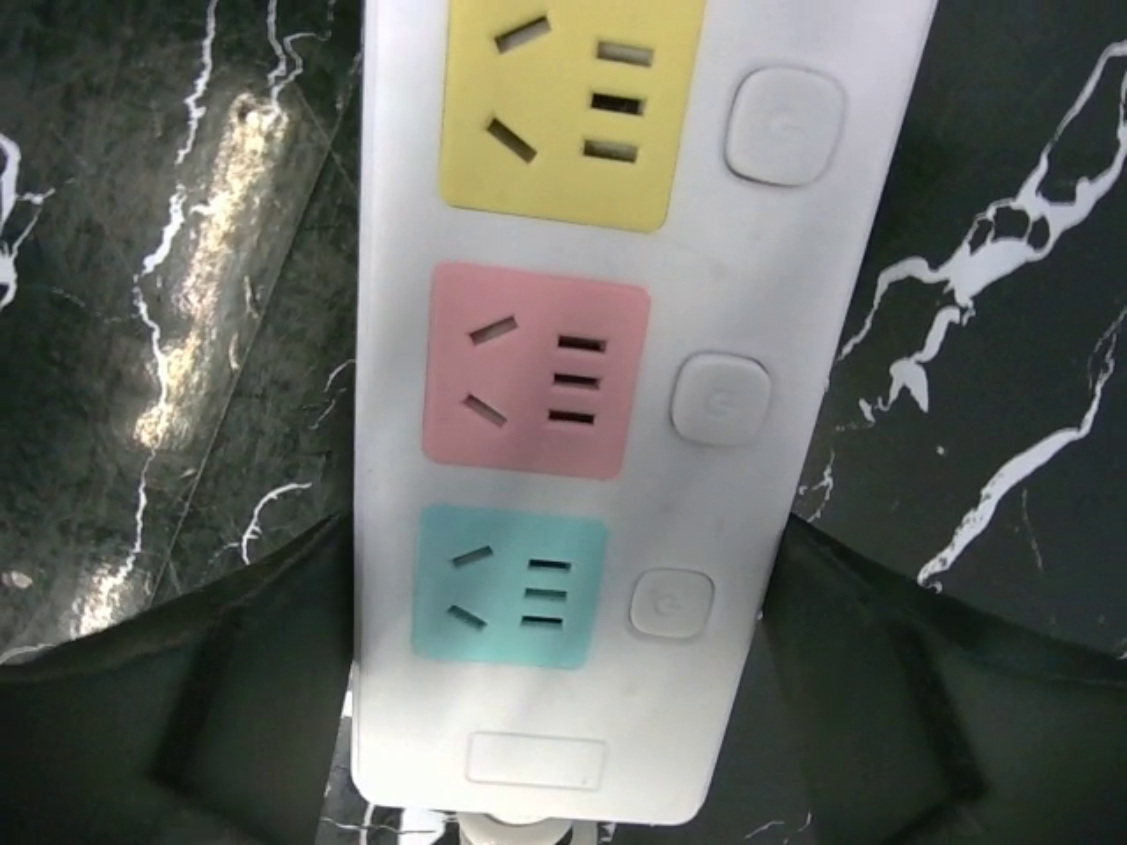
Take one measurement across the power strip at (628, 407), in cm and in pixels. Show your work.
Actual span ≈ 7.3 cm
Endpoints: (359, 402), (816, 412)
Span in pixels = sqrt((816 - 359)^2 + (412 - 402)^2) = 457 px
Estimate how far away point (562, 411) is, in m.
0.11
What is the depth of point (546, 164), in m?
0.09
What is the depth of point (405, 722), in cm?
13.0
